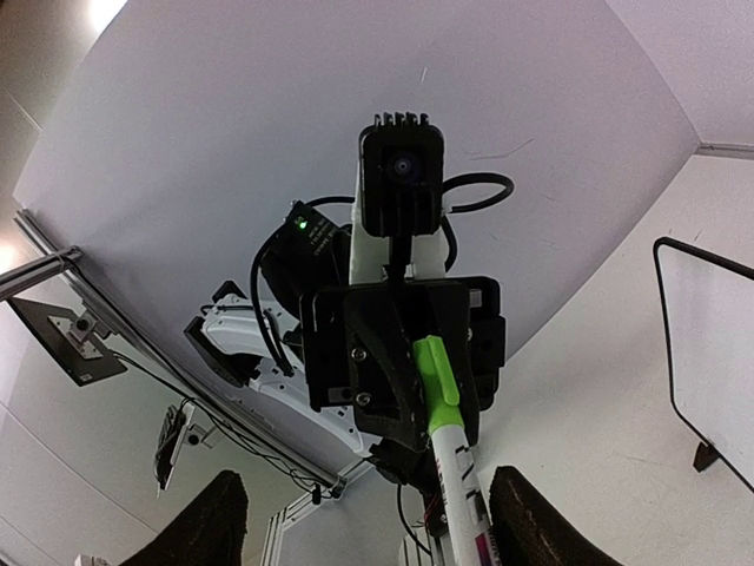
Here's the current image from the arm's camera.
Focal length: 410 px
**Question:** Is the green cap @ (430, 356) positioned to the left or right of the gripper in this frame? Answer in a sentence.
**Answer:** Relative to the gripper, the green cap @ (430, 356) is on the right.

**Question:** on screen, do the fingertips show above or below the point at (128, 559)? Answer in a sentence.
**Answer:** The fingertips appear above the point at (128, 559) in the frame.

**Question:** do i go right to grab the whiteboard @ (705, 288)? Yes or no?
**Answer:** yes

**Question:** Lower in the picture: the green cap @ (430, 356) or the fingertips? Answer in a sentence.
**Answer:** The fingertips are lower in the picture.

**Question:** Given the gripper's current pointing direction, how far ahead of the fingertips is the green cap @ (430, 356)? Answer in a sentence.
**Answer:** The axial distance from the jaws to the green cap @ (430, 356) is 5.0 centimetres.

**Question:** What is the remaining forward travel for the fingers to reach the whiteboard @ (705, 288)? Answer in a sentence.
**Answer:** The along-axis distance from the fingertips to the whiteboard @ (705, 288) works out to 14.6 centimetres.

